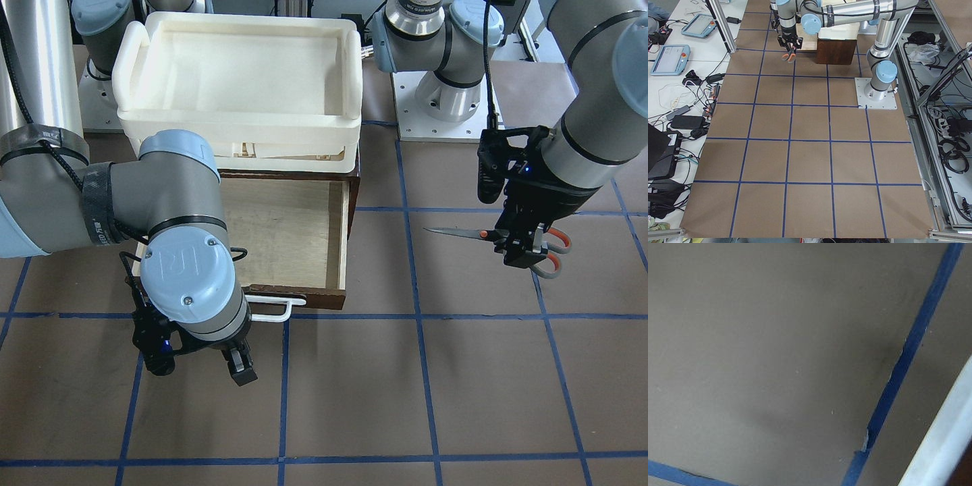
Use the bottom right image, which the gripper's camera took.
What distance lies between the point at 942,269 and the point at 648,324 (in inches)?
7.33

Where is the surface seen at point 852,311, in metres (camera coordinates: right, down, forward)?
(0.027, -0.034, 0.261)

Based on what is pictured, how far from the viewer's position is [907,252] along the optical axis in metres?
0.259

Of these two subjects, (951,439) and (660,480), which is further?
(660,480)

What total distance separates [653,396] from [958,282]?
0.679 ft

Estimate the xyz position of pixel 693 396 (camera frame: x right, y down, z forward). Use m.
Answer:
(-0.073, 0.020, 0.253)

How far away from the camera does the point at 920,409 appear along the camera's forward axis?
0.291 meters

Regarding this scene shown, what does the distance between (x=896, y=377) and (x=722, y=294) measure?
127 mm

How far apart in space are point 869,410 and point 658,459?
5.58 inches

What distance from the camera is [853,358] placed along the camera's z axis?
27.0cm

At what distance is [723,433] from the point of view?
10.38 inches

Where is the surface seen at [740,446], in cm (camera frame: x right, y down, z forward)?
(-4.5, 5.4, 26.9)

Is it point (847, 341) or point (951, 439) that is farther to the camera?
point (847, 341)

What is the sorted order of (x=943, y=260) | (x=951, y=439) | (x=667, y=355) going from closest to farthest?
(x=951, y=439) → (x=667, y=355) → (x=943, y=260)

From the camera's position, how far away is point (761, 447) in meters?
0.272

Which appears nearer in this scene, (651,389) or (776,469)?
(651,389)

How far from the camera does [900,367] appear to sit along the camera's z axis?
279mm

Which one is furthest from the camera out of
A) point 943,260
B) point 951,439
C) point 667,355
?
point 943,260

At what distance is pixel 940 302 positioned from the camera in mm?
273

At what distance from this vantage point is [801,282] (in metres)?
0.249

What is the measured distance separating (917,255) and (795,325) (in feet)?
0.289

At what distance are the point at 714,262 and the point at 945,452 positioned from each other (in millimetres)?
165

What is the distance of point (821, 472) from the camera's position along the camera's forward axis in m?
0.287
